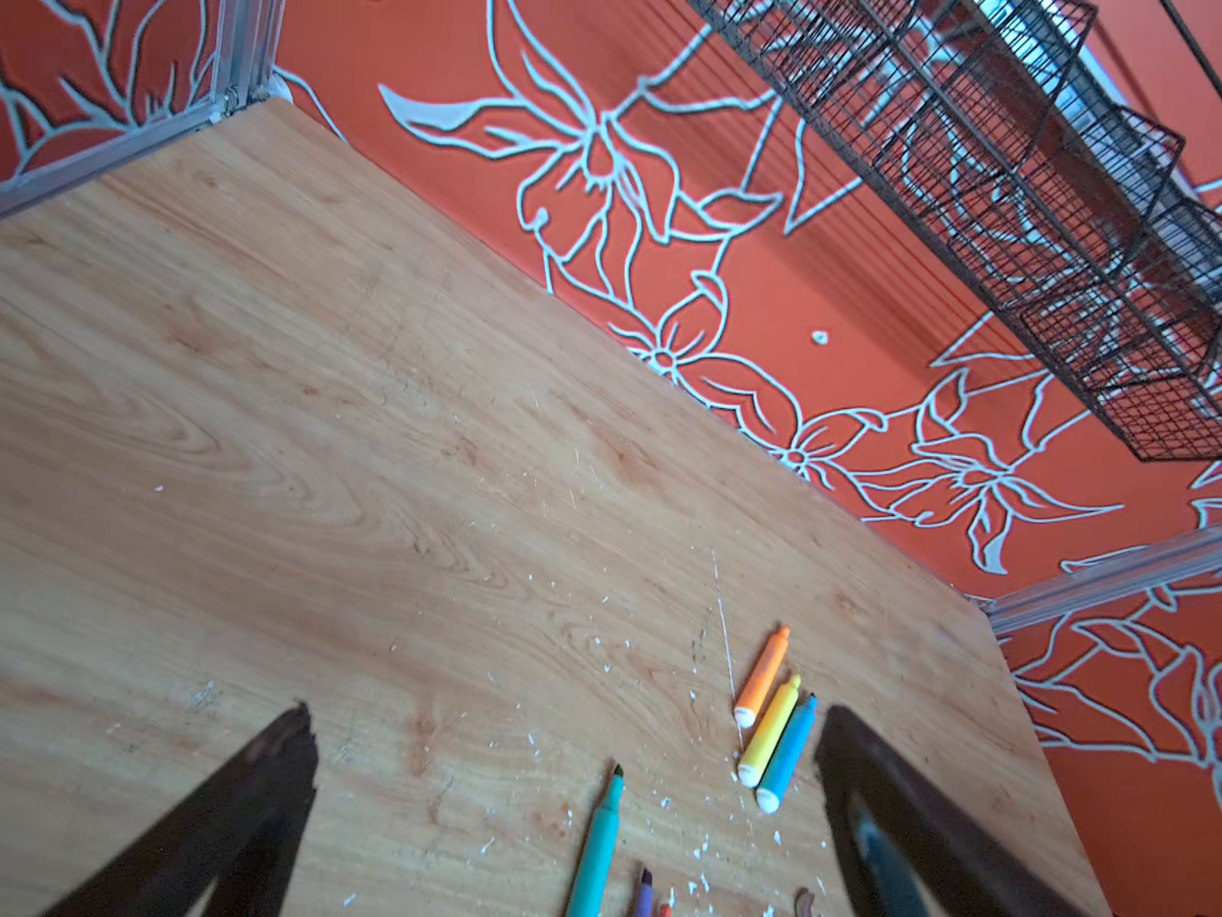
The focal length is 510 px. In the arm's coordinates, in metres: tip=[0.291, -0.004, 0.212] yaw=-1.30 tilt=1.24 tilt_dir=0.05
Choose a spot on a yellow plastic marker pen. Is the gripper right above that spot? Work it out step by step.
Yellow plastic marker pen: pixel (771, 727)
Where the gripper would land: (308, 844)
Gap right in the picture ≈ 0.314 m
Gap up in the picture ≈ 0.077 m
Picture right, in the arm's axes = (cos(yaw), sin(yaw)) = (cos(-1.30), sin(-1.30)) = (0.267, -0.964)
Picture up, in the arm's axes = (-sin(yaw), cos(yaw)) = (0.964, 0.267)
Move = gap right × picture right + gap up × picture up = 0.314 × (0.267, -0.964) + 0.077 × (0.964, 0.267) = (0.158, -0.282) m
Goal = tip + move = (0.291, -0.004) + (0.158, -0.282) = (0.449, -0.286) m
Distance to move = √(0.158² + (-0.282)²) = 0.323 m
Lined up (within 0.02 m)? 0.323 ≥ 0.02, so no
